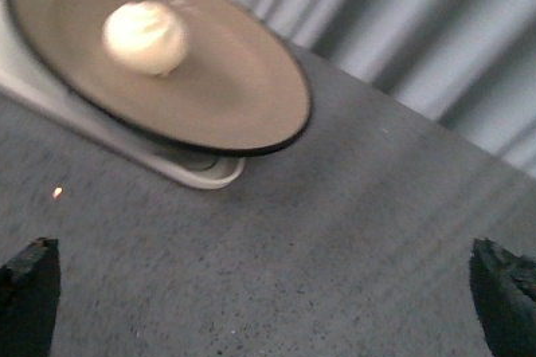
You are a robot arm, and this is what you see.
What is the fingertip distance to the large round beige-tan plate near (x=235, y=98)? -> 31.5 cm.
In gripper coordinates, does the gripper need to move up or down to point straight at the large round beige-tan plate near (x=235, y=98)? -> Down.
